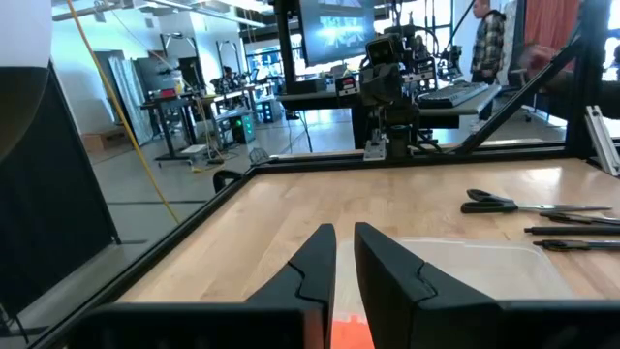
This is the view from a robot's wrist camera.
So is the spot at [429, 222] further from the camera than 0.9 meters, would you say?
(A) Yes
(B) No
(B)

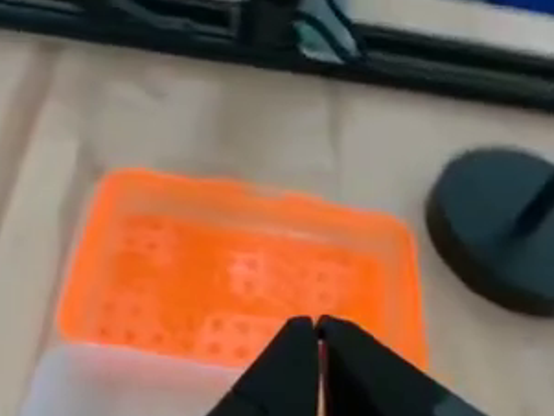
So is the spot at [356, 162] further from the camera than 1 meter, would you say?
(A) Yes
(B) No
(B)

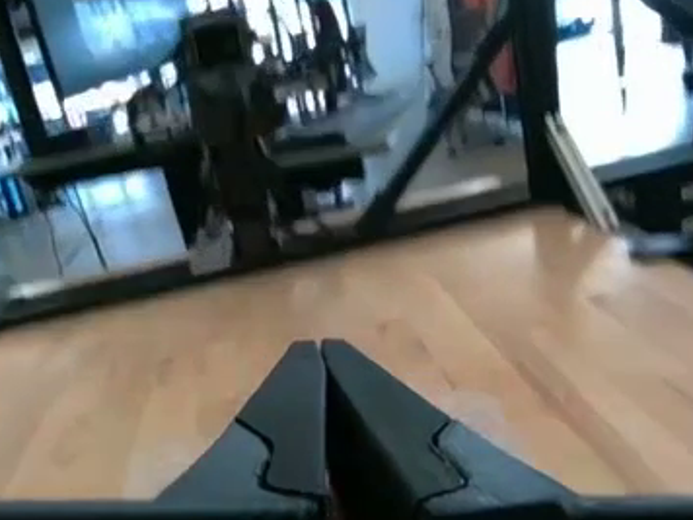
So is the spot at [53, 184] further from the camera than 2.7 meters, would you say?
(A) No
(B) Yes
(A)

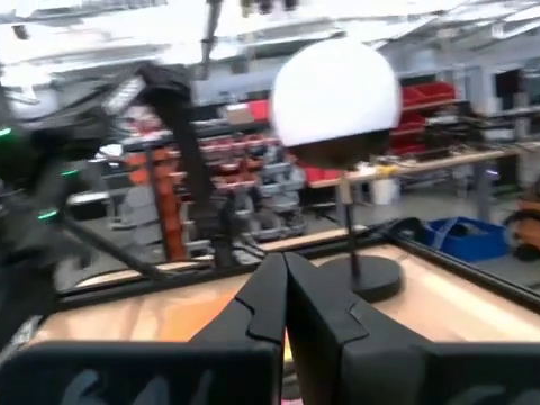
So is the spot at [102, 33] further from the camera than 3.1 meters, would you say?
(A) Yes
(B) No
(A)

